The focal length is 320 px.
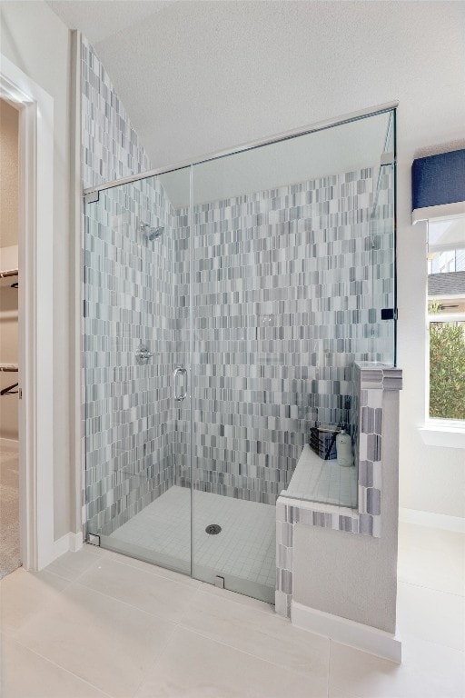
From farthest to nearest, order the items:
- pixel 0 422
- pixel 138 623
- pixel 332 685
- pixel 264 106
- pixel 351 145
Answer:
1. pixel 0 422
2. pixel 264 106
3. pixel 351 145
4. pixel 138 623
5. pixel 332 685

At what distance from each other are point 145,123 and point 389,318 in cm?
209

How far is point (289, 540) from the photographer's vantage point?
136cm

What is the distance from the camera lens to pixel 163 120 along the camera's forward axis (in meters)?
2.19

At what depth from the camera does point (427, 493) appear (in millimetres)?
2100

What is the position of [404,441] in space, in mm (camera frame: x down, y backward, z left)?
(609, -2133, -1137)

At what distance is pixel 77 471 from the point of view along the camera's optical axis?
1.83 metres

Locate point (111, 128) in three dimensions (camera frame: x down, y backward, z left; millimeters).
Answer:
(-1410, -2066, 776)

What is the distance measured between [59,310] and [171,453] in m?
1.07

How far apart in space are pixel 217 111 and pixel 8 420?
3.63 metres

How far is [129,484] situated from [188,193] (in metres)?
1.79

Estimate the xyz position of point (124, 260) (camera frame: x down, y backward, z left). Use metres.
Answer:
(-0.55, -1.99, 0.66)

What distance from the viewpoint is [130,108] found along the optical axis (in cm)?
218

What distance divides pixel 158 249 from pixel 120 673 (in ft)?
6.44

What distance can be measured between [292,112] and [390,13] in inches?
23.9

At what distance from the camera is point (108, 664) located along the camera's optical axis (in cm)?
117

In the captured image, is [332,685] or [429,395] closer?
[332,685]

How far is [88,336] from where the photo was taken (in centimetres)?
191

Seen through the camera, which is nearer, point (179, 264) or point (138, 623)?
point (138, 623)

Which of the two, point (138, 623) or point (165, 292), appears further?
point (165, 292)

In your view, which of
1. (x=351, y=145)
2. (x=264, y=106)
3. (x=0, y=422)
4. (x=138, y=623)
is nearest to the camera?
(x=138, y=623)

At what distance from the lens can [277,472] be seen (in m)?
1.97

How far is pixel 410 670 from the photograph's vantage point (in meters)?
1.17
